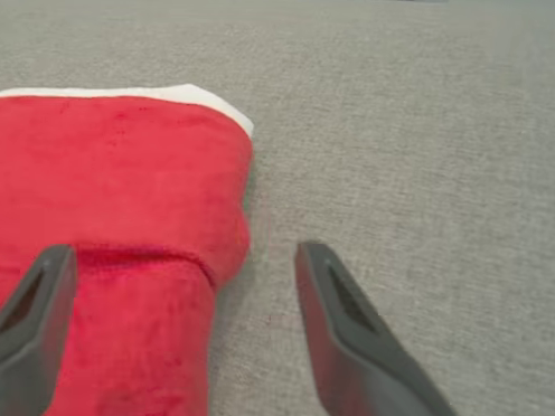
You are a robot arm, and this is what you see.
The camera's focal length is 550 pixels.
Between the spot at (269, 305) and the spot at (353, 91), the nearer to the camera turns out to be the spot at (269, 305).
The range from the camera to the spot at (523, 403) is 0.16 metres.
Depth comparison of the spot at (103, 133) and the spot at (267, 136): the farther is the spot at (267, 136).
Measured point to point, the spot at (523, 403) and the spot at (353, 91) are 0.16 metres apart.
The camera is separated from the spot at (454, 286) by 0.18 metres.
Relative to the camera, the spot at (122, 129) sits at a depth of 0.19 metres.
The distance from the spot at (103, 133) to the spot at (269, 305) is 0.08 metres.
